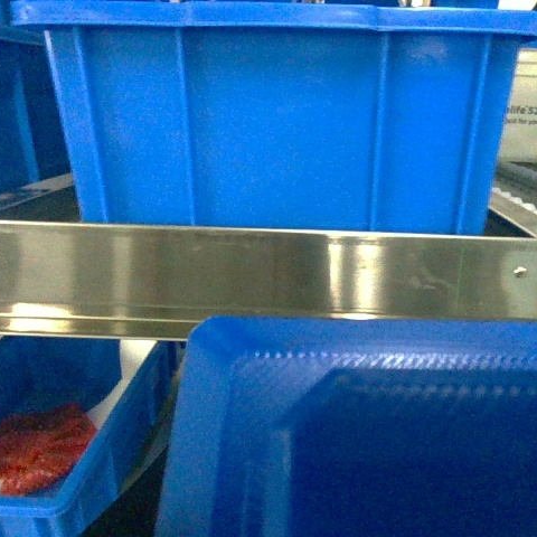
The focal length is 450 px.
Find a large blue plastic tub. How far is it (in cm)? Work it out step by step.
Position in the image: (250, 114)
Endpoints: (61, 108), (502, 122)
Size in the image = √((502 − 61)² + (122 − 108)²) = 441 px
True size ≈ 30.2 cm
Depth = focal length × true size / size in the image = 450 × 30.2 / 441 = 30.8 cm
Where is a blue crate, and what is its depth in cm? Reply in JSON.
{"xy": [18, 374], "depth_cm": 94.2}
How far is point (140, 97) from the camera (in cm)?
30.0
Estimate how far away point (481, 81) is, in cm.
29.7
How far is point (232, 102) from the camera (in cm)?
30.2
